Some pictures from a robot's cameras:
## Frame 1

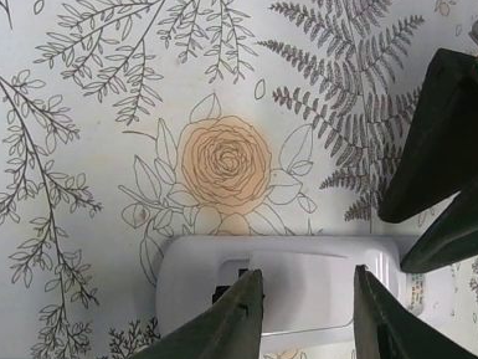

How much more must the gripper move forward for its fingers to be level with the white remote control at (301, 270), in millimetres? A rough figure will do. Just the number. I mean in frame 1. 30
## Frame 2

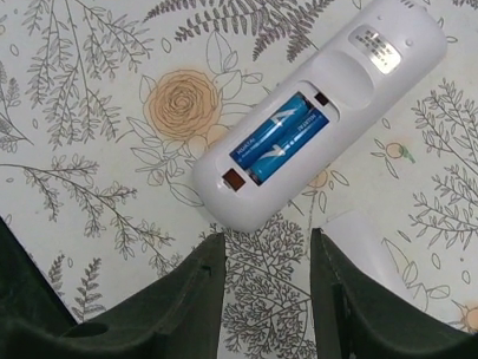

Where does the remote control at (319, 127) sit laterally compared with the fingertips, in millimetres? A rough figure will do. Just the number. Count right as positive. 23
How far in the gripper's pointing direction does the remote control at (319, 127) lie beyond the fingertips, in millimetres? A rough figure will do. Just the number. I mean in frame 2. 79
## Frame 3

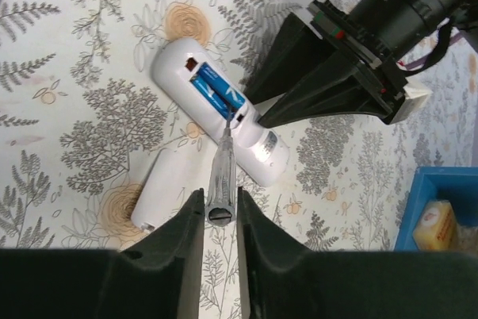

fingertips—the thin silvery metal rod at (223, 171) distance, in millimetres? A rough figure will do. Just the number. 13
